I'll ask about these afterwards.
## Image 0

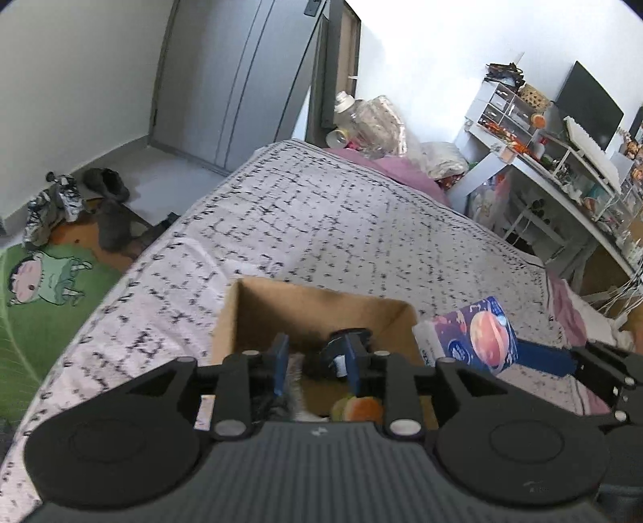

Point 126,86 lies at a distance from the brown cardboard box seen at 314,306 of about 140.7 centimeters.
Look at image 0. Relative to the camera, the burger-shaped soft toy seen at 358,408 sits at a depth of 23.0 centimeters.
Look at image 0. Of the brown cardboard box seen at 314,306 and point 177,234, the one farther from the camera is point 177,234.
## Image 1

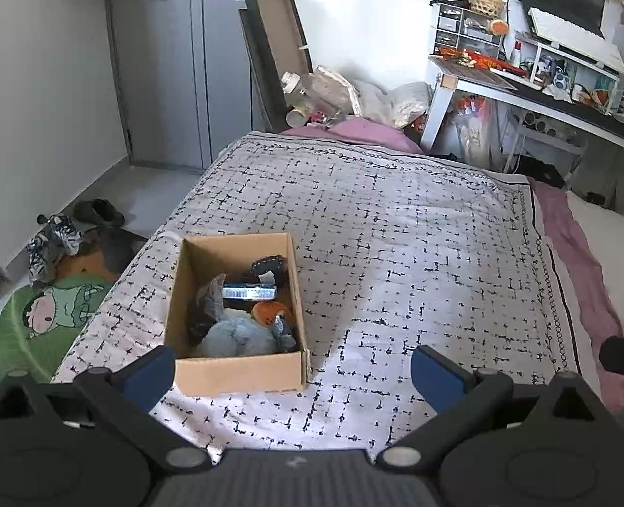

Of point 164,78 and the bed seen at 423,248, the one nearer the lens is the bed seen at 423,248.
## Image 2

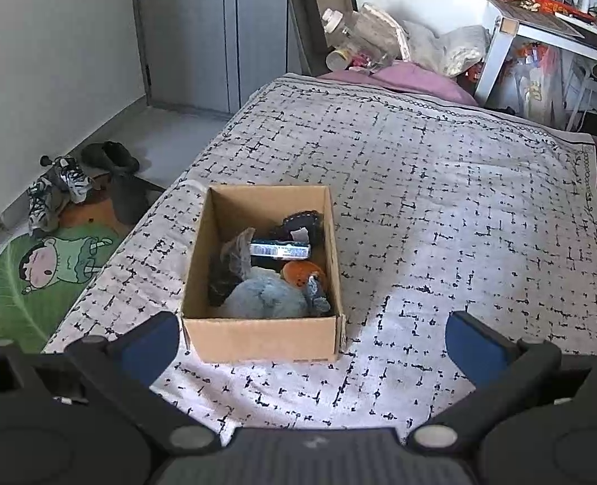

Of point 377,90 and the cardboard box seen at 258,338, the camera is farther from point 377,90.
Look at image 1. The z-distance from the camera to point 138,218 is 143.6 centimeters.
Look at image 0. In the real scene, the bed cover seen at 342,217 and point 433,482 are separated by 47.6 centimeters, point to point.
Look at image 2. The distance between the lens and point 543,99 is 104.2 centimeters.
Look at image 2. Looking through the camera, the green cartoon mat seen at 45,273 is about 110.8 centimeters away.
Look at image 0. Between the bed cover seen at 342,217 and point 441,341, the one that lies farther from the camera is the bed cover seen at 342,217.
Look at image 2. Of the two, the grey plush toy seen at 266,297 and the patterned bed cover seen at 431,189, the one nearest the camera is the grey plush toy.
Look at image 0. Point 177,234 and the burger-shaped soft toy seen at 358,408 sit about 28.5 centimeters from each other.
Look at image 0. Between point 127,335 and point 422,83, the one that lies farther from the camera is point 422,83.
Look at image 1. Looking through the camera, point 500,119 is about 114.3 centimeters away.
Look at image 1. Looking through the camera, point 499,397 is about 7.9 centimeters away.
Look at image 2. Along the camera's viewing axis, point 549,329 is 45.4 centimeters out.
